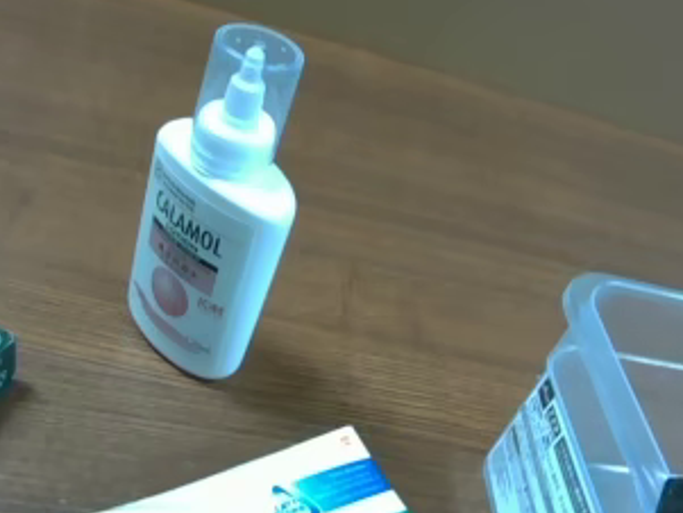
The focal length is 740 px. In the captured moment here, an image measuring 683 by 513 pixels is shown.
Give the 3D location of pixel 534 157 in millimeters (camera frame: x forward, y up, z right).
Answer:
(568, 75, 146)

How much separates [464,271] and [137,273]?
0.654ft

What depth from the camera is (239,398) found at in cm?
30.3

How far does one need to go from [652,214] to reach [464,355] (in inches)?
10.41

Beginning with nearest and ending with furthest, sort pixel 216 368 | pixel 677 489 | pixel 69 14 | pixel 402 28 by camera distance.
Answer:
1. pixel 677 489
2. pixel 216 368
3. pixel 69 14
4. pixel 402 28

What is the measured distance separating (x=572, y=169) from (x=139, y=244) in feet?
1.267

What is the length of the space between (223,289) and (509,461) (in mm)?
130

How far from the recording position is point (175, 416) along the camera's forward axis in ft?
0.937

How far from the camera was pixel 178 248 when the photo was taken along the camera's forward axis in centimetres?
26.8

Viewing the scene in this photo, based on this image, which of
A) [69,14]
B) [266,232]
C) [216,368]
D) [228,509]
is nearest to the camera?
[228,509]

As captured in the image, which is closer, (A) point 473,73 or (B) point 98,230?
(B) point 98,230

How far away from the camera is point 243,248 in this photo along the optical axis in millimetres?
256

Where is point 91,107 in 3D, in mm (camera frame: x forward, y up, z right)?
(430, 88, -148)

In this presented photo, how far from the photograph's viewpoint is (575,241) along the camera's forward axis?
49.1cm

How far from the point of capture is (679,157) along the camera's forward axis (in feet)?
2.165

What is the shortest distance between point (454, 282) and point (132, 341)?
185 mm

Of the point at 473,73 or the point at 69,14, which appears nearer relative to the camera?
the point at 69,14

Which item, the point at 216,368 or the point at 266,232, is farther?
the point at 216,368

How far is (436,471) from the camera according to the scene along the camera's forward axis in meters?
0.309

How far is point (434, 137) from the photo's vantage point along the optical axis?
1.769 feet

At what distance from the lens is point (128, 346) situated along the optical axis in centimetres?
30.4

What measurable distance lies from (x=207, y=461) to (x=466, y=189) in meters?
0.287

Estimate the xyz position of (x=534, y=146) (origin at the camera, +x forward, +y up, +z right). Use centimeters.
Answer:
(58.2, 8.6, 15.0)
